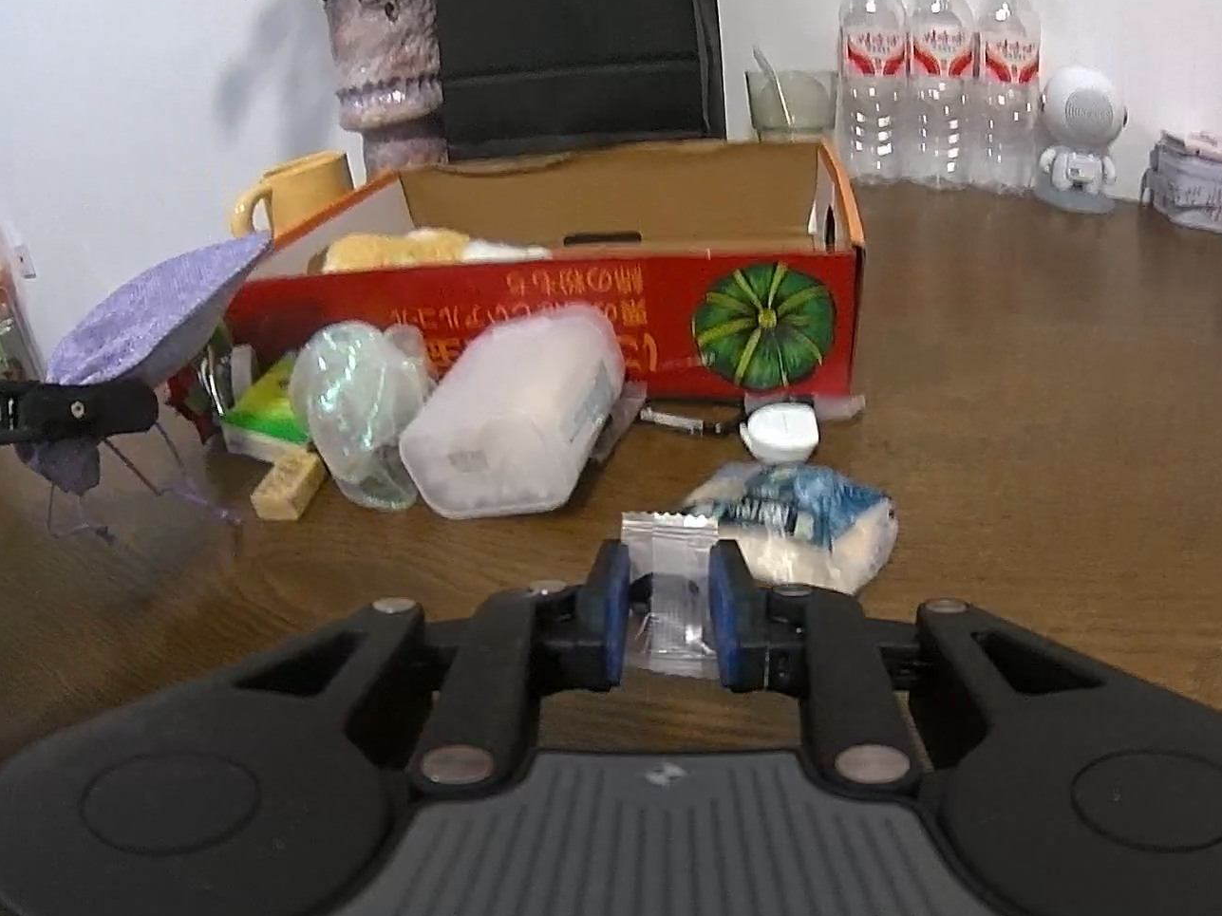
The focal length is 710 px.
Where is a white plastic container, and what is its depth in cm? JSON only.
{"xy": [505, 432], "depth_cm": 23.2}
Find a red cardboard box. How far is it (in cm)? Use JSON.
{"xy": [722, 256], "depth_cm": 27.8}
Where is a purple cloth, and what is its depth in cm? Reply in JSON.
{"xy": [162, 316], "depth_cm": 22.2}
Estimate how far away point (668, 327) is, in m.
0.298
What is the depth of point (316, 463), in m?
0.274
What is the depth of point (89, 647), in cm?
19.2
